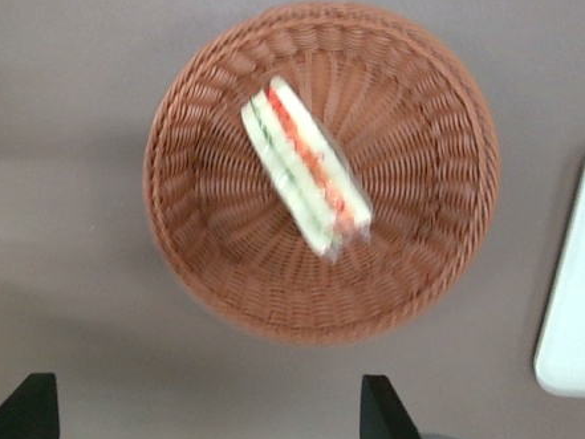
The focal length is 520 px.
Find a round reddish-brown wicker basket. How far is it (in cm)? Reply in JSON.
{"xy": [405, 113], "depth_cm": 44.6}
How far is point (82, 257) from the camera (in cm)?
51.7
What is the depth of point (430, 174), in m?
0.46
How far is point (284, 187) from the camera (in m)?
0.38
